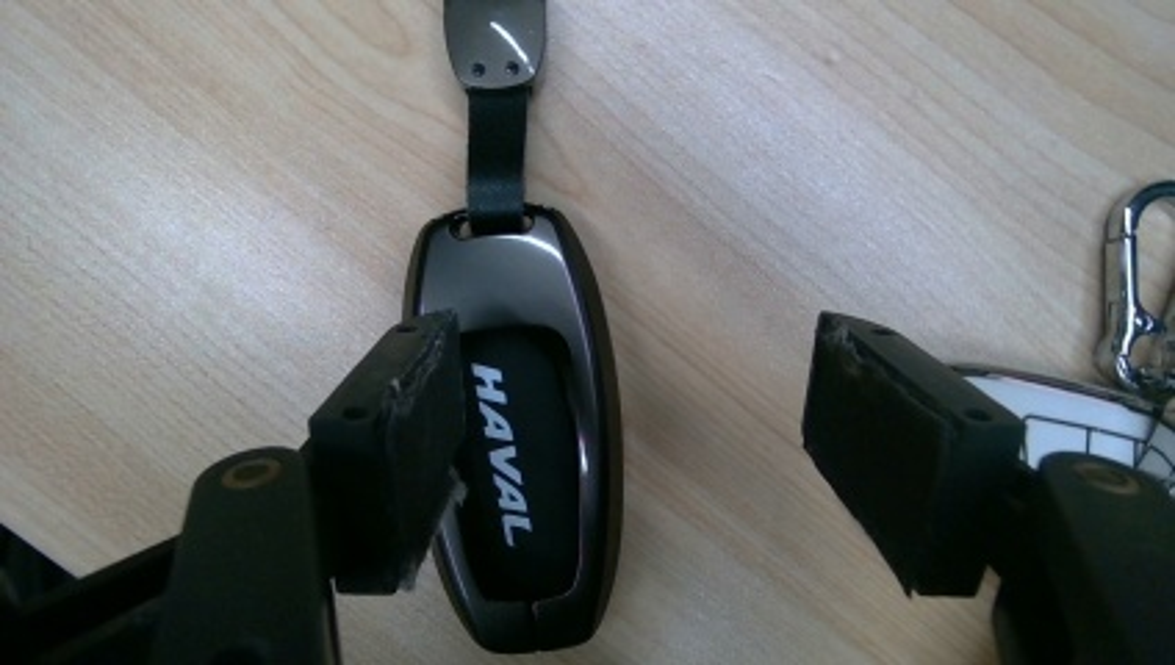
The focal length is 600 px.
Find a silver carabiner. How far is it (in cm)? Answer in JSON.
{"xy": [1132, 325], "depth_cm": 12.8}
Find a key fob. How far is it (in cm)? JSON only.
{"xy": [527, 538], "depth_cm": 11.2}
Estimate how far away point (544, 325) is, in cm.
11.3
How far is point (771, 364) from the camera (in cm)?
13.1
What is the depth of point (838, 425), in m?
0.087
